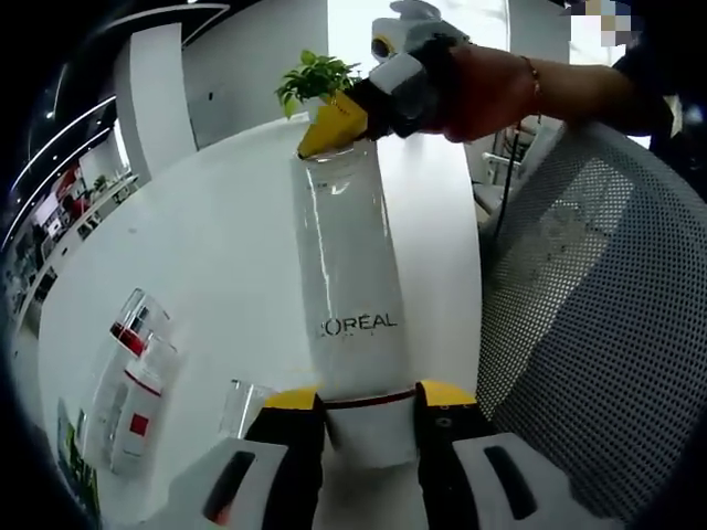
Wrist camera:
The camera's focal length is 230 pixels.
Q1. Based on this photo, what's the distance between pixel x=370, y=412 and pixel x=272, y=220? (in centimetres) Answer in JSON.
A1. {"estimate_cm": 23.1}

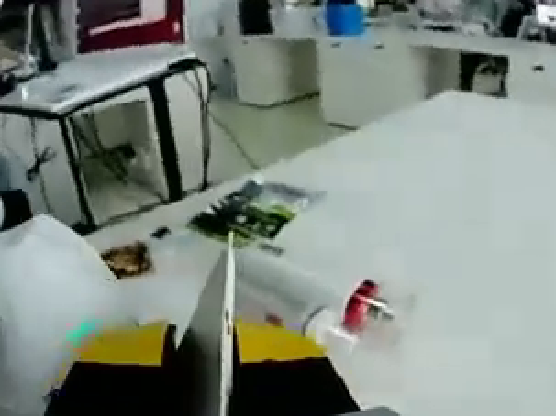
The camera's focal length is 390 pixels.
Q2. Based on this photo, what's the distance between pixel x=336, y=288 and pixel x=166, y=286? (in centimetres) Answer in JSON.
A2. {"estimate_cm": 16.6}

